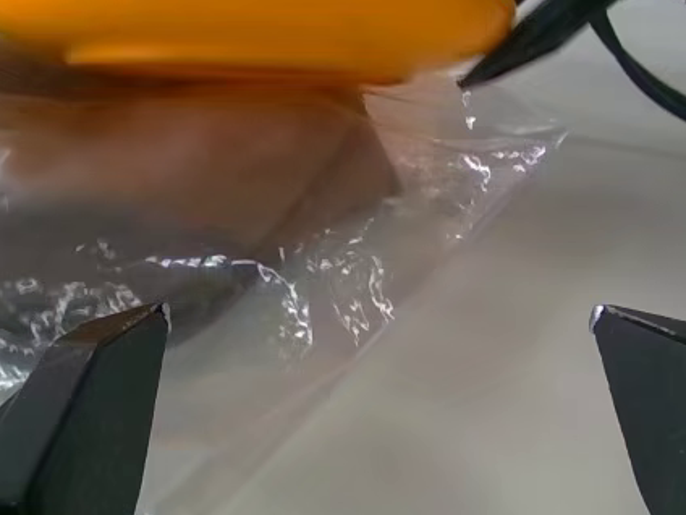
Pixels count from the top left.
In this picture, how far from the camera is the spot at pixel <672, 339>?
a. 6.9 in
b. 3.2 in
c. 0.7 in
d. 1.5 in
b.
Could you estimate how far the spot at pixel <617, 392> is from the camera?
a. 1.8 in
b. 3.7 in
b.
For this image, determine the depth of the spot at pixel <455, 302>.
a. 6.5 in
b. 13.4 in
a.
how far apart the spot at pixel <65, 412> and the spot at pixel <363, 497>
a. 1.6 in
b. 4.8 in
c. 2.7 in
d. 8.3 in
c.
